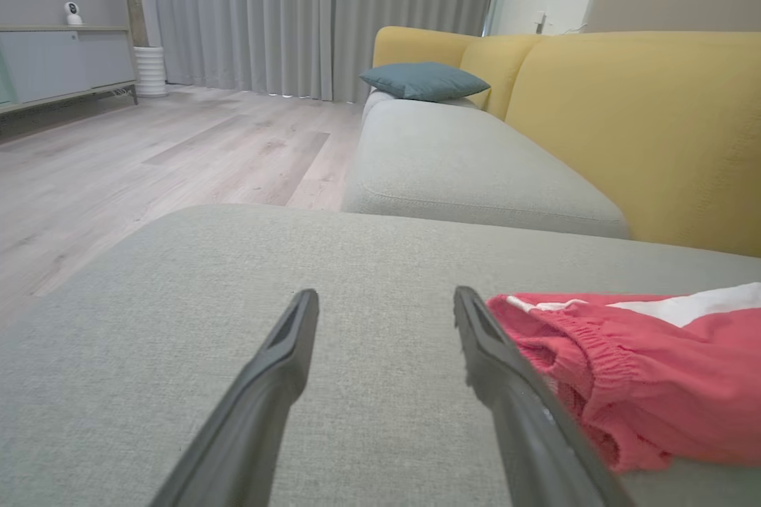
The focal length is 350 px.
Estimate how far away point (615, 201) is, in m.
0.749
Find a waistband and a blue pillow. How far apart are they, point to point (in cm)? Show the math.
Waistband: pixel (567, 352), depth ≈ 18.4 cm
Blue pillow: pixel (423, 79), depth ≈ 157.0 cm
Difference in the image plane ≈ 92.2 cm
Depth difference = 157.0 − 18.4 = 138.6 cm
Straight-line distance = √(difference in the image plane² + depth difference²) = √(92.2² + 138.6²) = 166.5 cm
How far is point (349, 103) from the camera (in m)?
3.434
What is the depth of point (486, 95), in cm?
173.8
